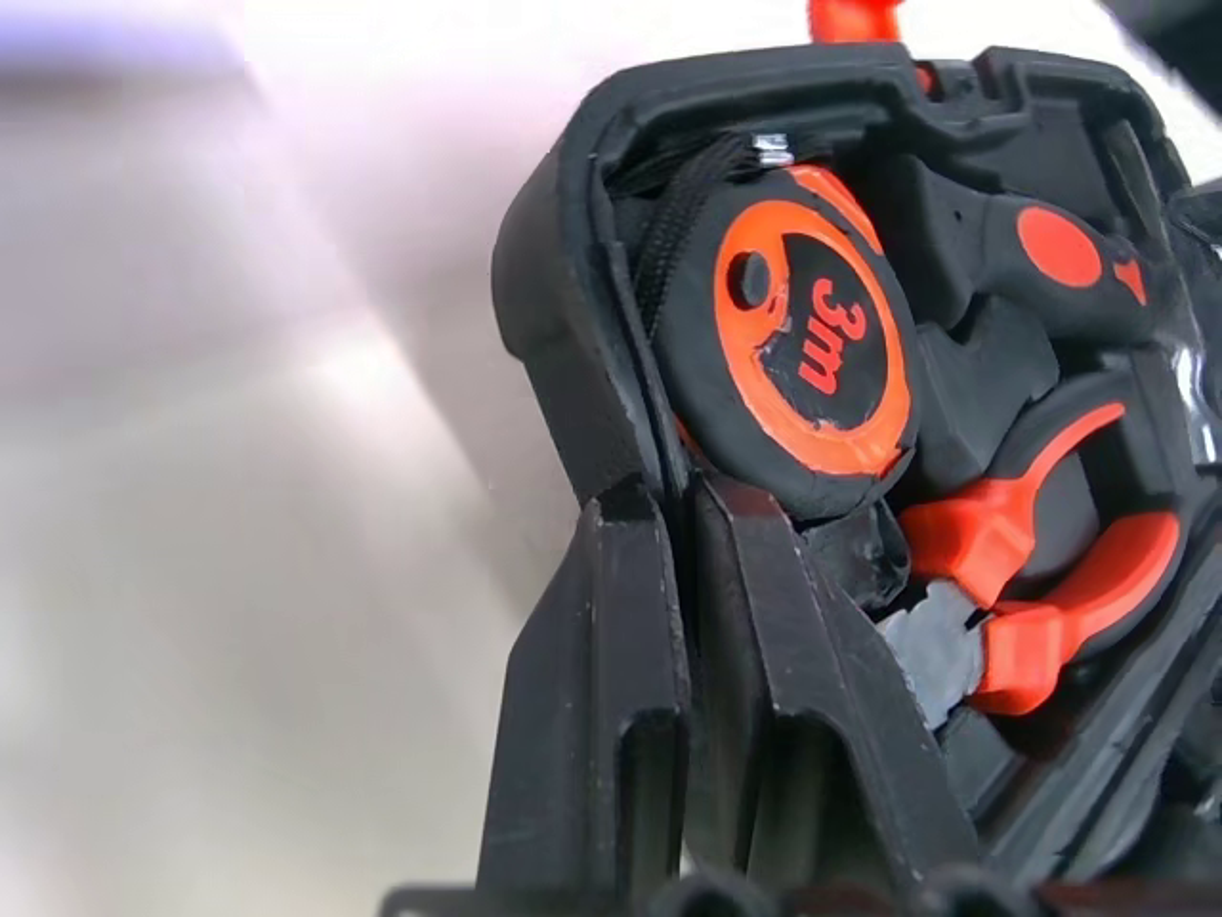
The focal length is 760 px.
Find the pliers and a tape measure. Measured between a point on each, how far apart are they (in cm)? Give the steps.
Pliers: at (999, 663), depth: about 13.2 cm
Tape measure: at (783, 323), depth: about 11.4 cm
Difference across the image: about 7.1 cm
Depth difference = 13.2 - 11.4 = 1.8 cm
Total distance = sqrt(difference across the image^2 + depth difference^2) = sqrt(7.1^2 + 1.8^2) = 7.3 cm
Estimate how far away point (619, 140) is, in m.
0.105
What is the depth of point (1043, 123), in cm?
17.8
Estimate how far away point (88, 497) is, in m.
0.110
